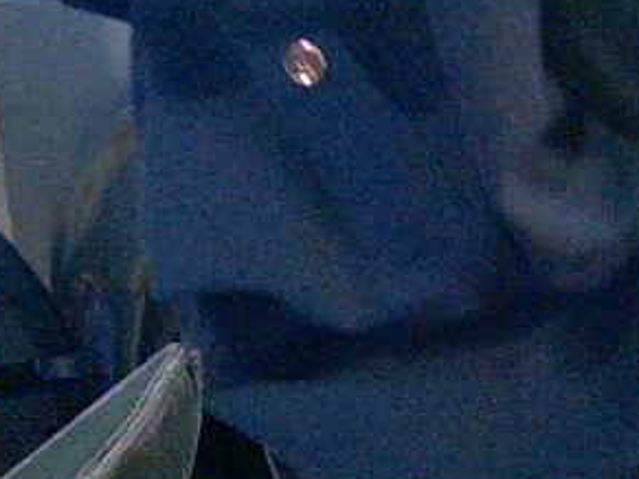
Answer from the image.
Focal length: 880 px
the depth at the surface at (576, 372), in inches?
Close to 9.3 in.
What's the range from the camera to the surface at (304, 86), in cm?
It's roughly 23.5 cm from the lens.
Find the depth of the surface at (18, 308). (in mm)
Roughly 598 mm.
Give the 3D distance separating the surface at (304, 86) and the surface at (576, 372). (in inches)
That's roughly 4.2 in.
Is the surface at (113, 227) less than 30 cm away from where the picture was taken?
No.
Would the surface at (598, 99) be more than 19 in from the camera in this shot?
No.
